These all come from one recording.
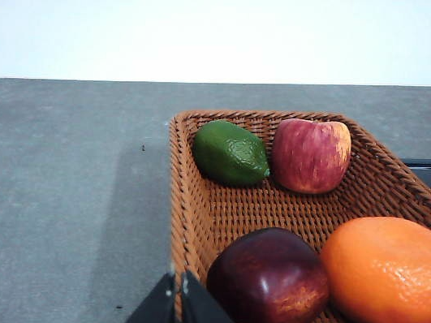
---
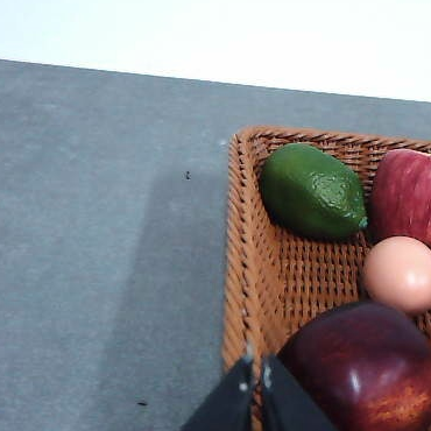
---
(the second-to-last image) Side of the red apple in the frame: right.
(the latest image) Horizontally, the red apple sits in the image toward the right.
